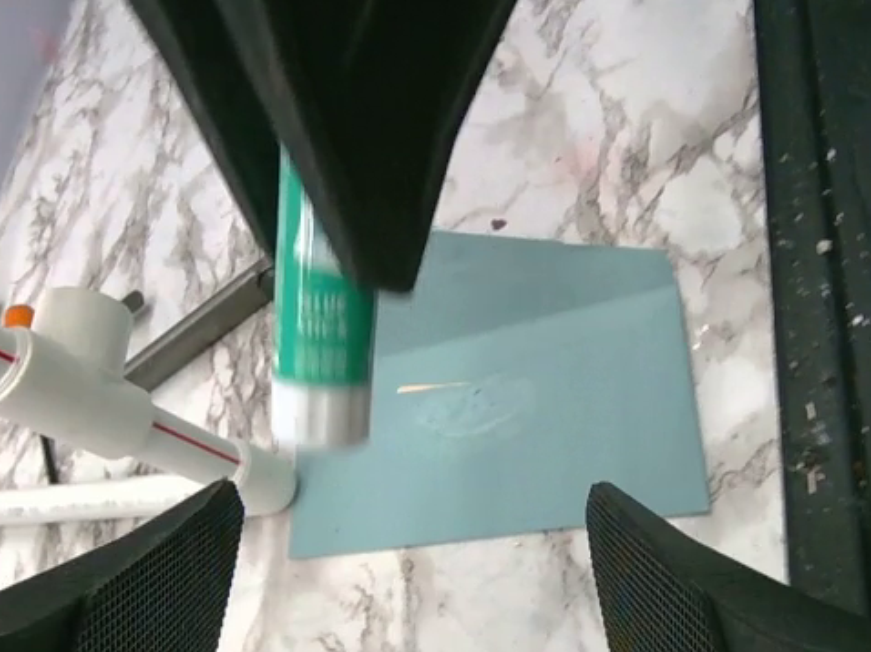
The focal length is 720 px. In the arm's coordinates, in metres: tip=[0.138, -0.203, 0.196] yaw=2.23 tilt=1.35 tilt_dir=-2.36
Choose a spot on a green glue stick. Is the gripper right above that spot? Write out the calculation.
Green glue stick: pixel (323, 345)
Going straight down, the gripper lands at: (631, 624)
Gap right in the image ~ 0.002 m
Gap up in the image ~ 0.017 m
Image right, in the arm's axes = (cos(yaw), sin(yaw)) = (cos(2.23), sin(2.23)) = (-0.612, 0.790)
Image up, in the arm's axes = (-sin(yaw), cos(yaw)) = (-0.790, -0.612)
Move = gap right * image right + gap up * image up = 0.002 * (-0.612, 0.790) + 0.017 * (-0.790, -0.612) = (-0.015, -0.009) m
New position = tip + move = (0.138, -0.203) + (-0.015, -0.009) = (0.123, -0.212) m
Length of the move = sqrt((-0.015)**2 + (-0.009)**2) = 0.017 m
Lined up (within 0.02 m)? 0.017 < 0.02, so yes
